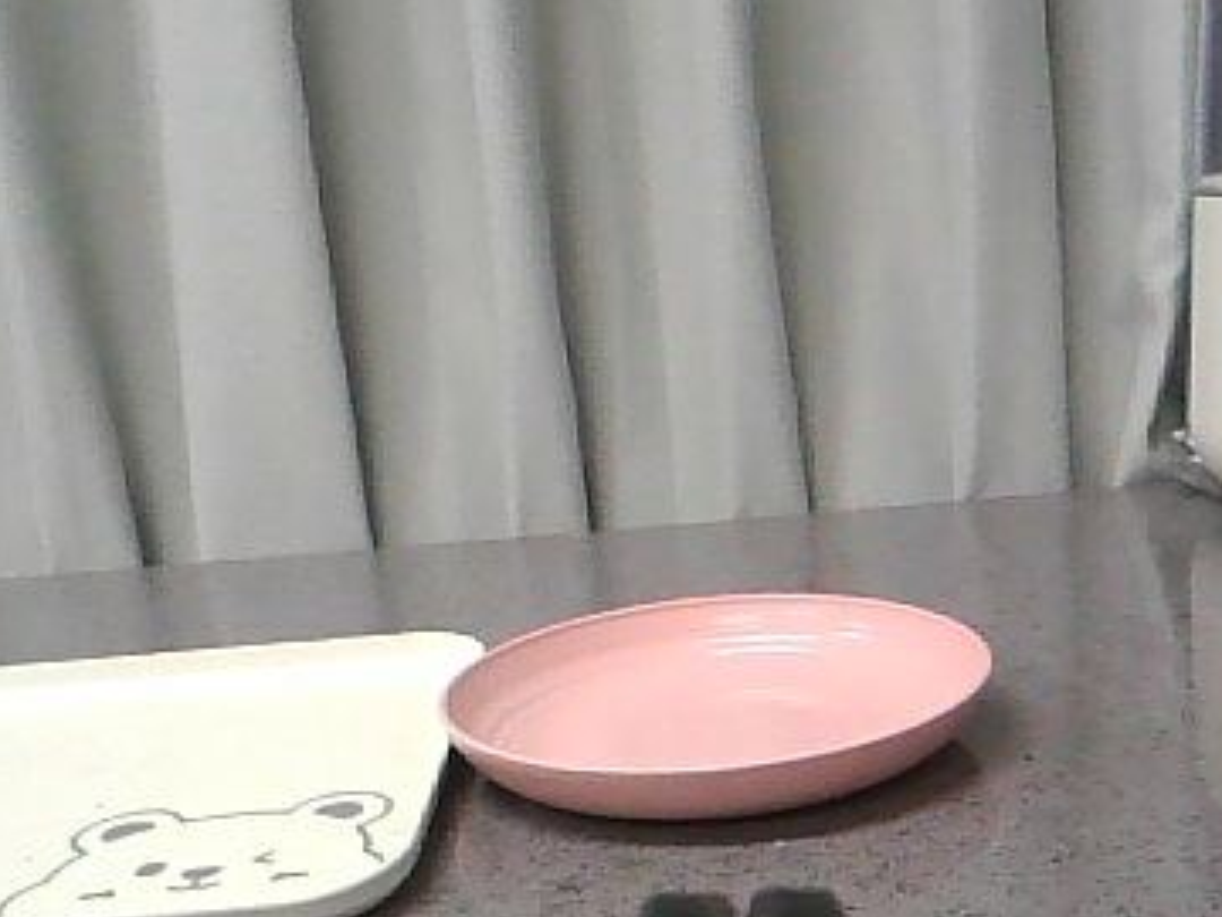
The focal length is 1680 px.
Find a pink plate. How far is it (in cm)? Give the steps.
Location: (748, 701)
Opposite edges: (446, 706), (969, 706)
Apparent size = 969 - 446 = 523 px
Actual size ~ 18.9 cm
Depth = focal length * actual size / apparent size = 1680 * 18.9 / 523 = 60.7 cm
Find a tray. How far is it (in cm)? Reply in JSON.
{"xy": [205, 793], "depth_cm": 58.9}
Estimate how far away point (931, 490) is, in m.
0.988
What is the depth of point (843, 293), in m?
0.969
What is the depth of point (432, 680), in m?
0.691
